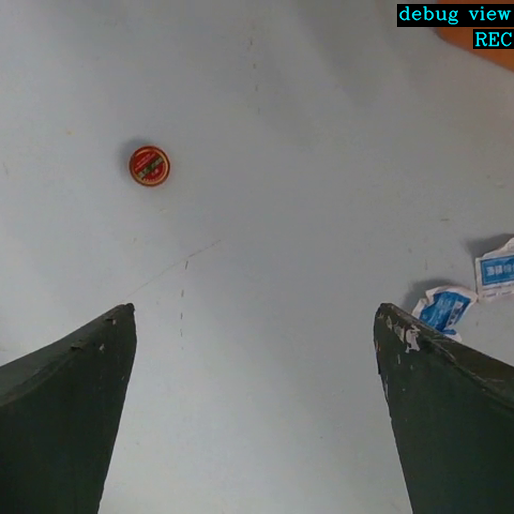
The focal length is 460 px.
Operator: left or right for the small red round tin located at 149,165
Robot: Horizontally, the small red round tin located at 149,165 is offset from the gripper to the left.
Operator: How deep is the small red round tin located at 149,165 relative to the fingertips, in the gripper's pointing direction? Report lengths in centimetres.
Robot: In the pointing direction, the distance still to close between the jaws and the small red round tin located at 149,165 is 15.4 centimetres.
